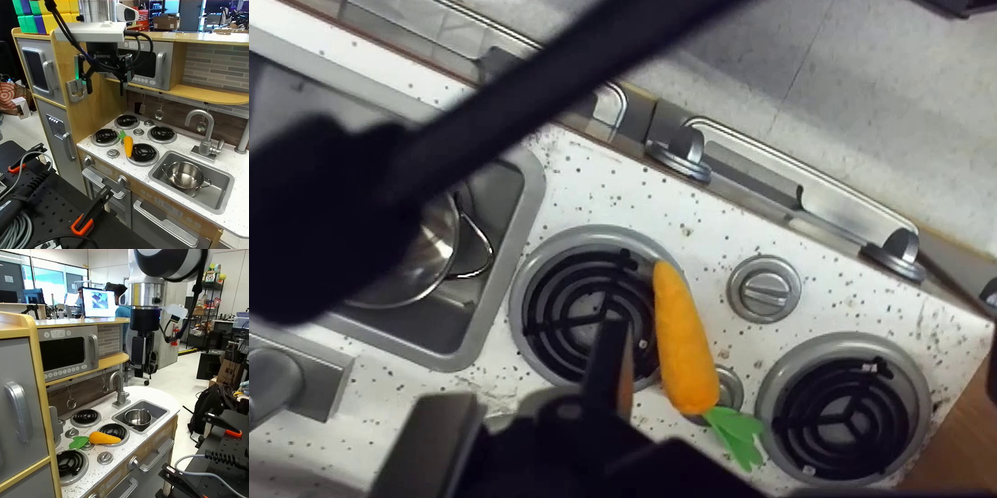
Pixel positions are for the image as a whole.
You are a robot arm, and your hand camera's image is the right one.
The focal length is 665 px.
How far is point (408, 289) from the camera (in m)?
0.482
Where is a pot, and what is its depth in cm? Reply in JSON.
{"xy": [433, 260], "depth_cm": 47.5}
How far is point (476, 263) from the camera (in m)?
0.483
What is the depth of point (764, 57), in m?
0.974
